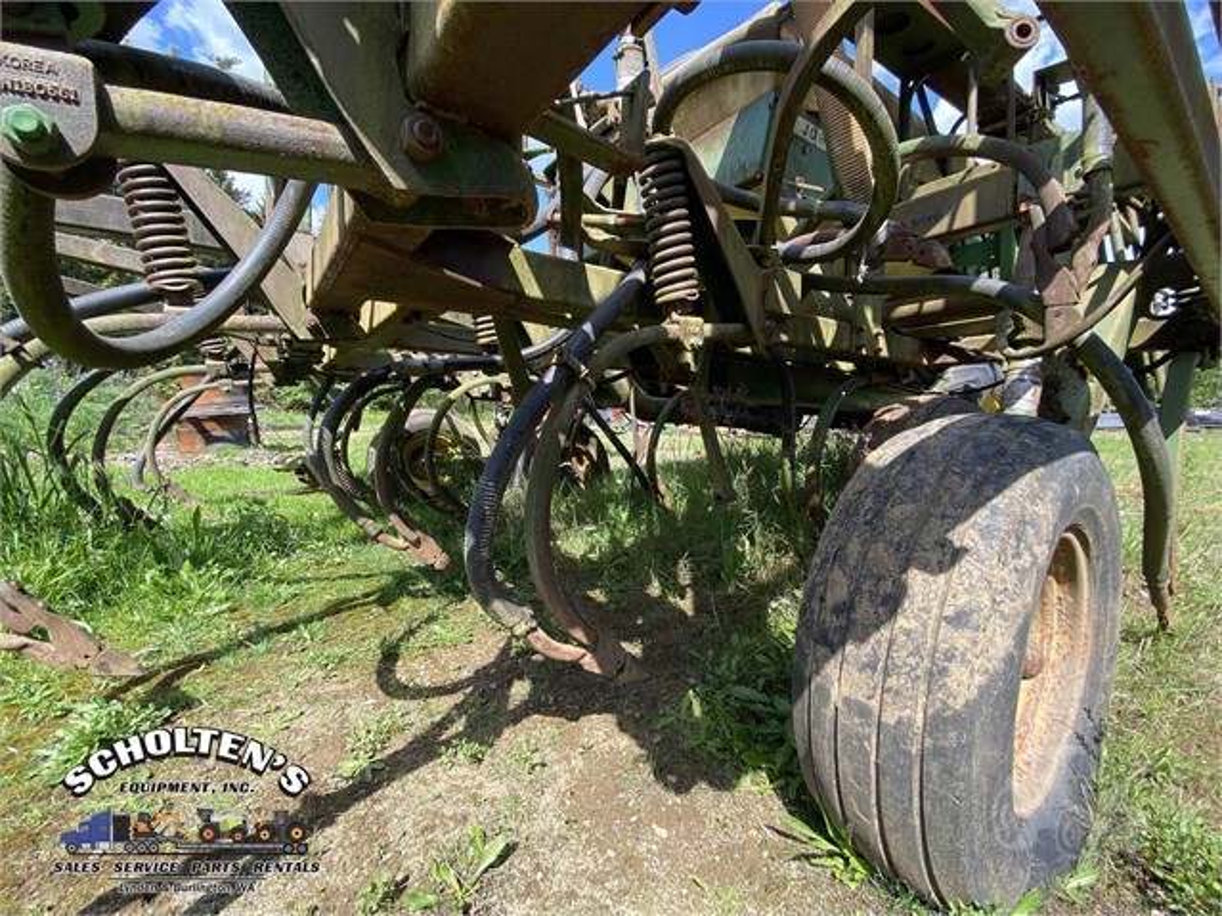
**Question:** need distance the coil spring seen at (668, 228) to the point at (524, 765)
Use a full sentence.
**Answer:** The Euclidean distance from the coil spring seen at (668, 228) to the point at (524, 765) measures 94.6 centimeters.

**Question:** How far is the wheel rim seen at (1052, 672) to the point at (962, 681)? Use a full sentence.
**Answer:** The wheel rim seen at (1052, 672) and the point at (962, 681) sit about 40.2 centimeters from each other.

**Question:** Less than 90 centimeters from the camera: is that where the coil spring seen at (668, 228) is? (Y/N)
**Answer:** N

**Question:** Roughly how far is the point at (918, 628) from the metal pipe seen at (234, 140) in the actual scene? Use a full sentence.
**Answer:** distance from the point at (918, 628) to the metal pipe seen at (234, 140) is roughly 93.9 centimeters

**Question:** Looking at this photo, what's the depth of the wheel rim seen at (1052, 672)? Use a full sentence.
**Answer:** The wheel rim seen at (1052, 672) appears at a camera distance of 122.5 centimeters.

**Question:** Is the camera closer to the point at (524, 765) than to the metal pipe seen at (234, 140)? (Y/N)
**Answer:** N

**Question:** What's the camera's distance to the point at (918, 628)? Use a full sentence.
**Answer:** Seen from the camera, the point at (918, 628) lies at a depth of 96.7 centimeters.

